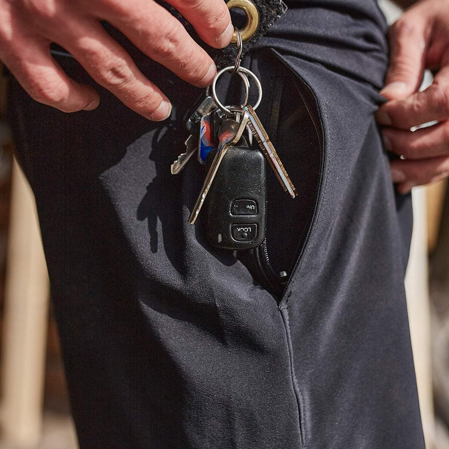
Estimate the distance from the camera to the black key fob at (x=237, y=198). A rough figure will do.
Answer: 43 centimeters
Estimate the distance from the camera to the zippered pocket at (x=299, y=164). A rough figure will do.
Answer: 45 centimeters
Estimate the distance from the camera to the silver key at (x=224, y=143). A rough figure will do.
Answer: 42 centimeters
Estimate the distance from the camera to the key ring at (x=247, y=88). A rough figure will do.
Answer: 43 centimeters
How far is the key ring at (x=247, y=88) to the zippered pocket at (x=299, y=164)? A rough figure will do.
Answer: 6 centimeters
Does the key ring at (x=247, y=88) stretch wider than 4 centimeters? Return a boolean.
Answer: False
